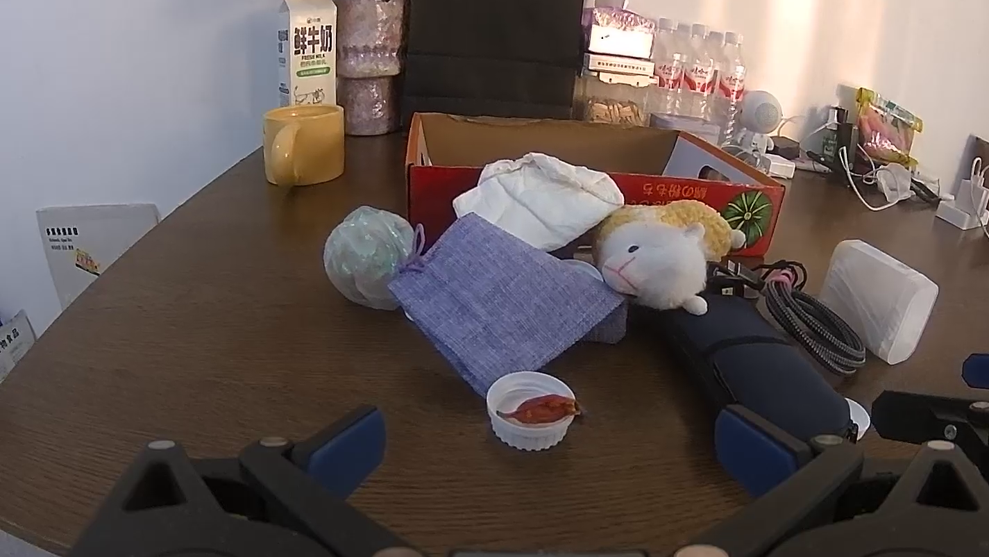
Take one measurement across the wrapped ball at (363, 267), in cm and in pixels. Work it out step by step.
Actual span ≈ 6.1 cm
Edges: (353, 302), (383, 209)
Span in pixels = √((383 - 353)² + (302 - 209)²) = 98 px
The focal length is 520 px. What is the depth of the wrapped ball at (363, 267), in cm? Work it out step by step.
Distance = focal length × actual span / span in pixels = 520 × 6.1 / 98 = 32.4 cm
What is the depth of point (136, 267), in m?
0.33
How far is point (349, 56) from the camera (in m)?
0.67
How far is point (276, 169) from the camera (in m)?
0.46
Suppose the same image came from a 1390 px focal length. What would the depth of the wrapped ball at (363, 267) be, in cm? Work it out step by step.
Distance = focal length × actual span / span in pixels = 1390 × 6.1 / 98 = 86.5 cm
